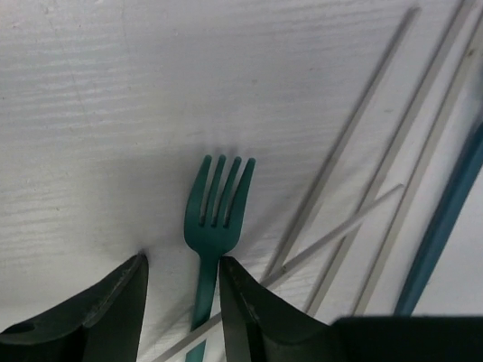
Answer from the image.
> Would a coin placed midway between the pale chopstick at <335, 236> and the teal fork at <212, 226> be on the right of the teal fork at <212, 226> in the photo?
Yes.
> If I tell you to grab whichever is farther right in the image, which do you take, the teal fork at <212, 226> or the pale chopstick at <335, 236>?
The pale chopstick.
